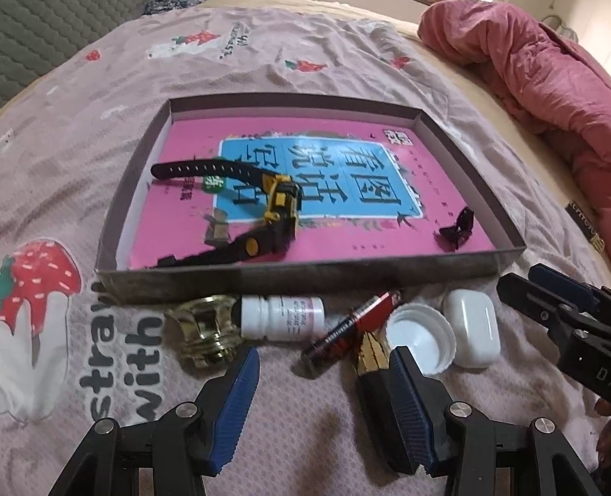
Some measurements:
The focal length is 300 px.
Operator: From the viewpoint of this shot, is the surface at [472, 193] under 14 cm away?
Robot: no
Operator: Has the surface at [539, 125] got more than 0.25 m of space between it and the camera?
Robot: yes
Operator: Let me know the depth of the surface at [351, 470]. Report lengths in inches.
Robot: around 4.9 in
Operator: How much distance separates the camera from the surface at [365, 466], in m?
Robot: around 0.127 m
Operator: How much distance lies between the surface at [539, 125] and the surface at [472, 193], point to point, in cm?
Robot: around 57.1 cm
